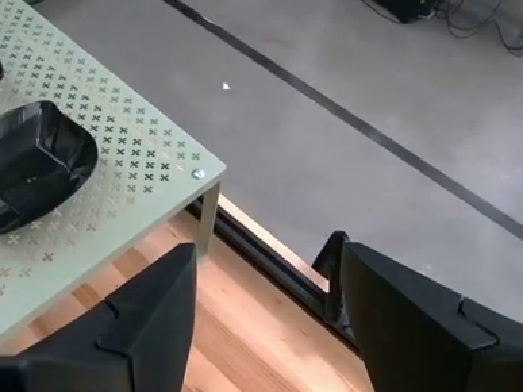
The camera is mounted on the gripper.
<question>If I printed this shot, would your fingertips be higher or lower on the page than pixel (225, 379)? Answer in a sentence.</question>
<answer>The fingertips are higher in the shot.</answer>
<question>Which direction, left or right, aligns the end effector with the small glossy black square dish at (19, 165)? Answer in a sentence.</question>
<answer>That's left.</answer>
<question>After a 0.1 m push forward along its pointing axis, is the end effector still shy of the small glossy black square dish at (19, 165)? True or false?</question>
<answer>true</answer>
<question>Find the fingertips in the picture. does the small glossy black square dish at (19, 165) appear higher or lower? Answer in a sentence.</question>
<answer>The small glossy black square dish at (19, 165) is higher in the picture.</answer>
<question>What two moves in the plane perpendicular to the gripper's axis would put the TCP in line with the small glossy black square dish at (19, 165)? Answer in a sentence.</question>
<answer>Move 0.158 m left and 0.037 m down.</answer>
